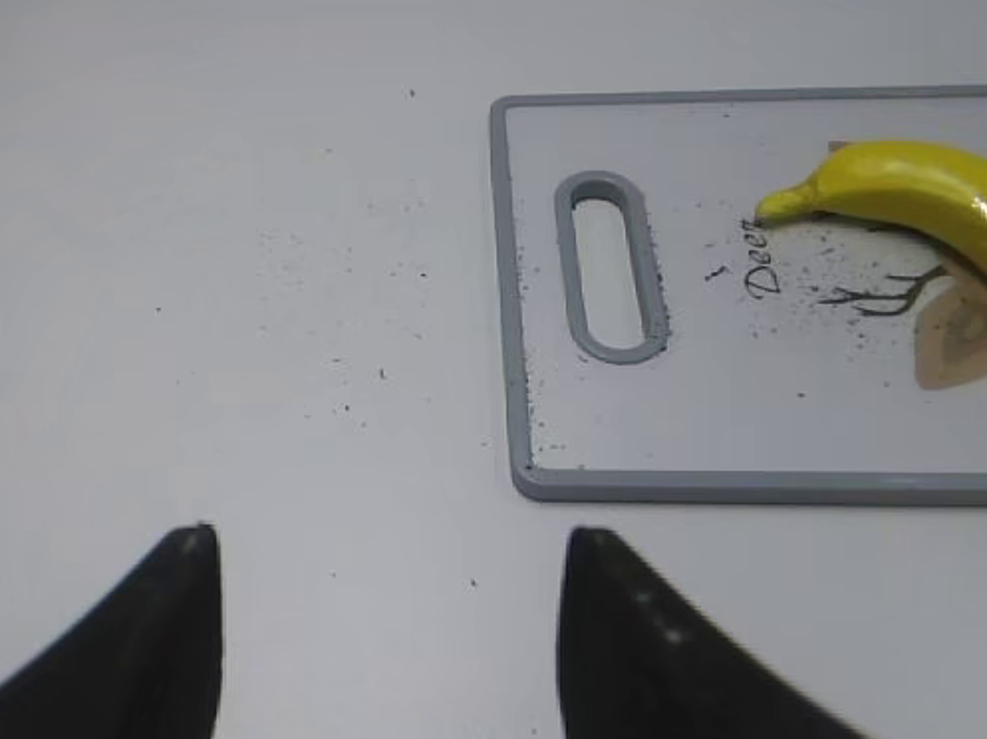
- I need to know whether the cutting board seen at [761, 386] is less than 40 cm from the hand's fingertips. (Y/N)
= Y
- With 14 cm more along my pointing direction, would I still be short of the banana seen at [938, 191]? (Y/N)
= Y
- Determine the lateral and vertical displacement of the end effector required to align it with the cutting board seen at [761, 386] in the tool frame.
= 14.9 cm to the right; 8.0 cm down
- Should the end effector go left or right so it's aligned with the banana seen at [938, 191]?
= right
